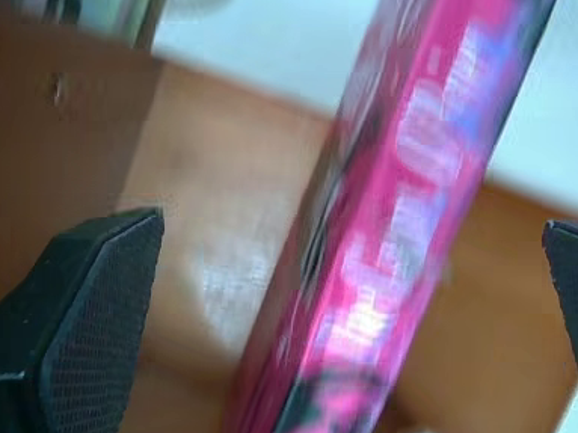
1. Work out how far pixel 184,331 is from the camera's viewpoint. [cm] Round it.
32 centimetres.
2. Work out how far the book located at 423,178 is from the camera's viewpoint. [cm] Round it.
12 centimetres.
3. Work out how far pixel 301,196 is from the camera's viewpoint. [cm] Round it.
30 centimetres.
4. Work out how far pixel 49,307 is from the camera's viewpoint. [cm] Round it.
7 centimetres.
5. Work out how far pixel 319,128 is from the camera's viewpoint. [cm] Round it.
29 centimetres.
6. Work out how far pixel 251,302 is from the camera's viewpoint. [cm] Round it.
31 centimetres.
